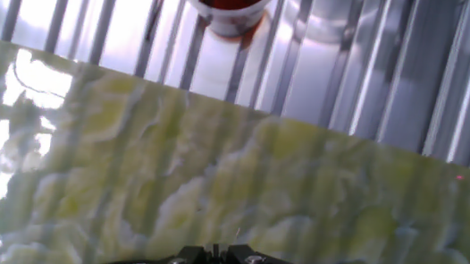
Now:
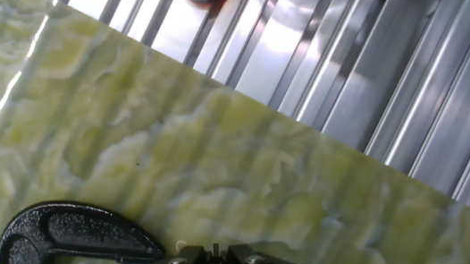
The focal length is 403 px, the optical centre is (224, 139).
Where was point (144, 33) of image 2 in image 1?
[180, 78]
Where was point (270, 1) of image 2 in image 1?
[299, 21]
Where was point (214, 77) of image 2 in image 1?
[257, 107]
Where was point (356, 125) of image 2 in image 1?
[411, 128]
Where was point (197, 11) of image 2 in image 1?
[229, 46]
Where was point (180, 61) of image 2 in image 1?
[221, 98]
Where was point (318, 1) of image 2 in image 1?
[349, 11]
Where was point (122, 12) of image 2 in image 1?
[155, 63]
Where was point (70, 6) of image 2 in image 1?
[101, 67]
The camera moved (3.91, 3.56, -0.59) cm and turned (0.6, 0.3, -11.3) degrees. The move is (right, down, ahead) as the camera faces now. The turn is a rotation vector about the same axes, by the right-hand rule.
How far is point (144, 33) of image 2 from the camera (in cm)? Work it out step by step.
Match in image 1: (180, 78)
Lens distortion: small
With the camera's turn undone = (180, 78) rotated by (-0.6, -0.3, 11.3) degrees = (190, 75)
Shift in x = 190 − 144 = 46 px
Pixels from centre = 190 − 224 = -34 px
Depth = (focal length × move right − pixels from centre × move ahead) ÷ shift = (403 × 3.91 − (-34) × (-0.59)) ÷ 46 = (1575.73 − 20.06) ÷ 46 = 1555.67 ÷ 46 = 33.8 cm
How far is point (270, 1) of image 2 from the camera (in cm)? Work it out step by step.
Match in image 1: (299, 21)
Lens distortion: small
With the camera's turn undone = (299, 21) rotated by (-0.6, -0.3, 11.3) degrees = (318, 42)
Shift in x = 318 − 270 = 48 px
Pixels from centre = 318 − 224 = 94 px
Depth = (focal length × move right − pixels from centre × move ahead) ÷ shift = (403 × 3.91 − 94 × (-0.59)) ÷ 48 = (1575.73 − (-55.46)) ÷ 48 = 1631.19 ÷ 48 = 34.0 cm
